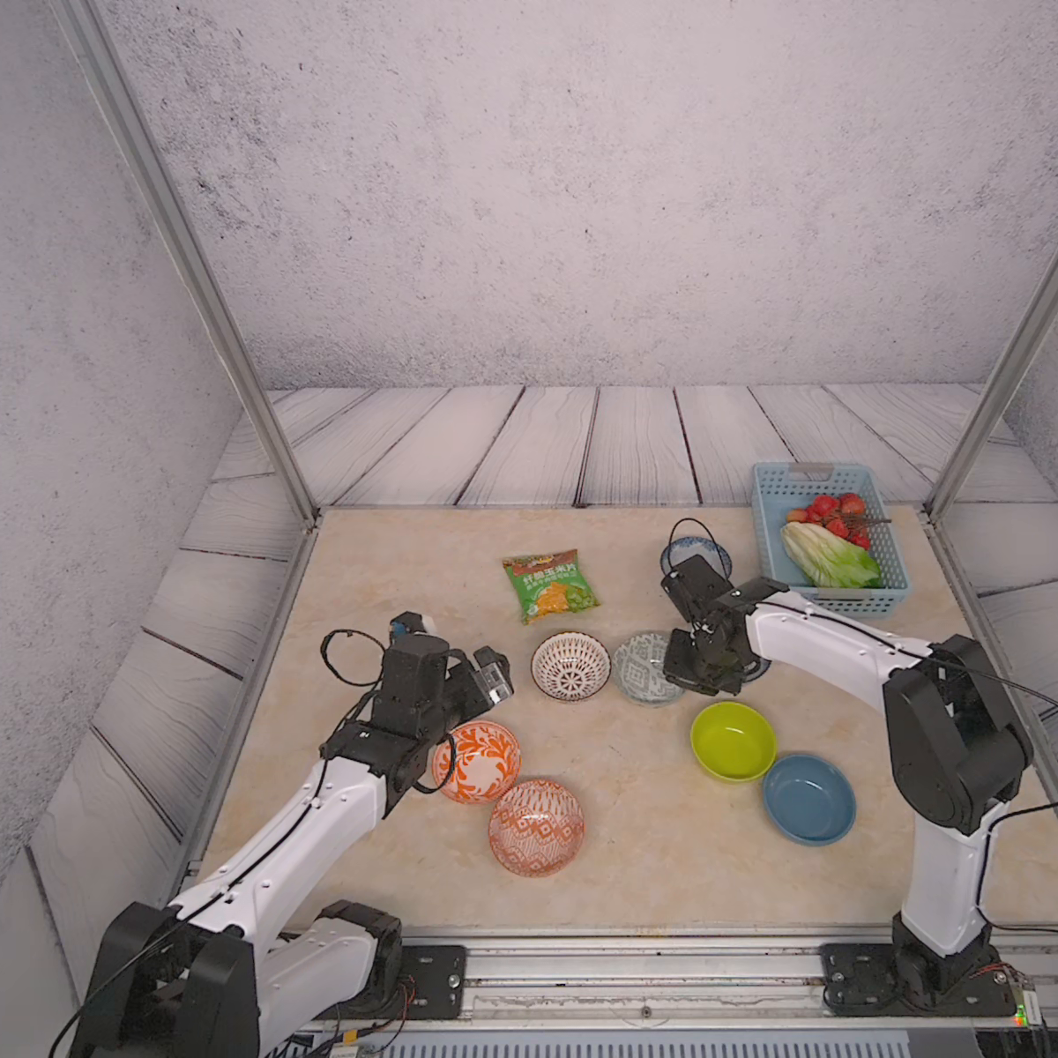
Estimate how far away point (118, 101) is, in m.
0.76
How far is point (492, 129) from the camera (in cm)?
81.2
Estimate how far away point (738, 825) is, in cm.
86.4
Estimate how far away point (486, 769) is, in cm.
89.9
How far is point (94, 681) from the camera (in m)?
0.74
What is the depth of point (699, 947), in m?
0.78
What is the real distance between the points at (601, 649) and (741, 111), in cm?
71.0
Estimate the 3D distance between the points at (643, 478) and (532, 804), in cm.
61.9
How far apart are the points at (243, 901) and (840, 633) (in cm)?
51.0
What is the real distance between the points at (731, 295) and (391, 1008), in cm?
99.6
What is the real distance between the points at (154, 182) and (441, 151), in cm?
35.4
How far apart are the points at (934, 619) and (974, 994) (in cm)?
53.0
